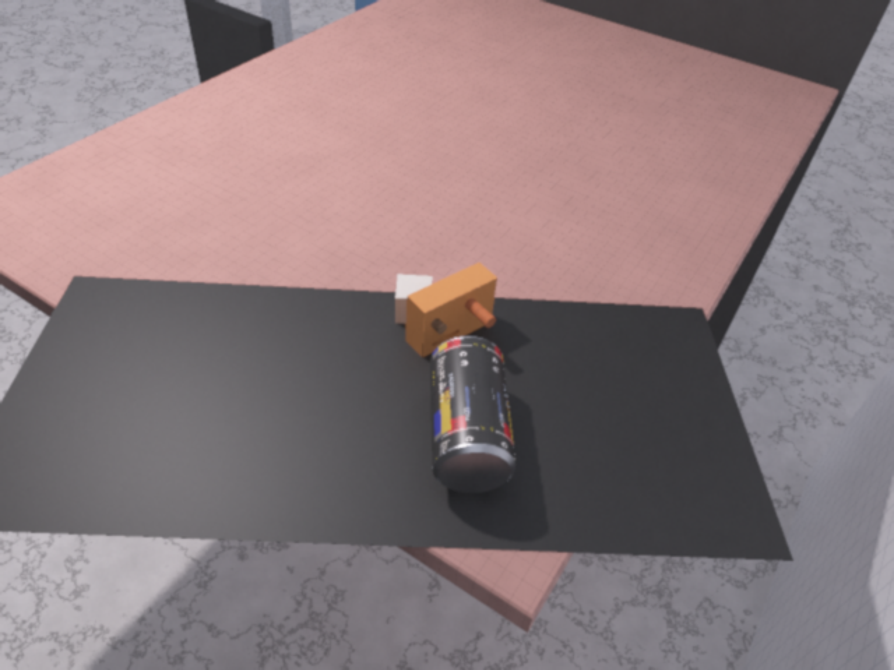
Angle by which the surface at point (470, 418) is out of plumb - 82°
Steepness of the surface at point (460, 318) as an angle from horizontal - 90°
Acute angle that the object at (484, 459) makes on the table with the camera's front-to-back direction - 6°
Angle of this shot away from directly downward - 44°
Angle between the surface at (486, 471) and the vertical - 0°
